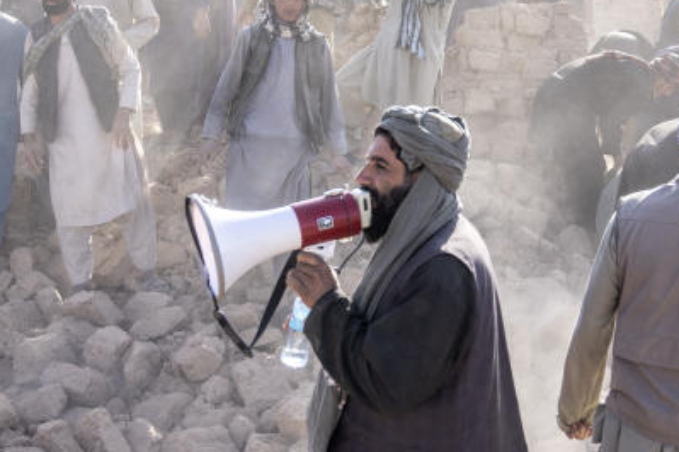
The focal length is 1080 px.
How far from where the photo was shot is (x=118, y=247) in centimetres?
645

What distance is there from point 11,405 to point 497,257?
300 cm

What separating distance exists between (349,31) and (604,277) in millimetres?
5498

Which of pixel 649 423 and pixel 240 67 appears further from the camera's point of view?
pixel 240 67

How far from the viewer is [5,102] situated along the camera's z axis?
627 cm

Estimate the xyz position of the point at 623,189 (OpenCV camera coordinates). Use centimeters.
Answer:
(132, -17, 496)

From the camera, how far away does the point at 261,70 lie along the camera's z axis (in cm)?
552

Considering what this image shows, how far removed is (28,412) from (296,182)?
1729mm

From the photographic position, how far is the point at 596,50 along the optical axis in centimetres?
750

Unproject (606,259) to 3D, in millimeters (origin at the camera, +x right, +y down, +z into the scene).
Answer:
(717, 88, 2870)

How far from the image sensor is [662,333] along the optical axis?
2.77 m

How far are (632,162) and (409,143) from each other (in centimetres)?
264

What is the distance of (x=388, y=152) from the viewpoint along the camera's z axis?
2.59 metres

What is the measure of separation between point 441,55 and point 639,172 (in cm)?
229

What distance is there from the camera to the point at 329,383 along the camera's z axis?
8.89 ft

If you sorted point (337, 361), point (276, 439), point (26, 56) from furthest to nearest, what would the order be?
point (26, 56)
point (276, 439)
point (337, 361)

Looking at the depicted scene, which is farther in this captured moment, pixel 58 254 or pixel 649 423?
pixel 58 254

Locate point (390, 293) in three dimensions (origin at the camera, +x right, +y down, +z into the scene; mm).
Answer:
(119, 154, 2497)

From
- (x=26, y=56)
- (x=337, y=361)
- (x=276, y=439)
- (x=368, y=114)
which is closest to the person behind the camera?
(x=337, y=361)

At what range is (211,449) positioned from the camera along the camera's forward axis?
4.88 m

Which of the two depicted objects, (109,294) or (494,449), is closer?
(494,449)

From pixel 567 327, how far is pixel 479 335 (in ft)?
10.5

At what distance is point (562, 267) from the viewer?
6.63m
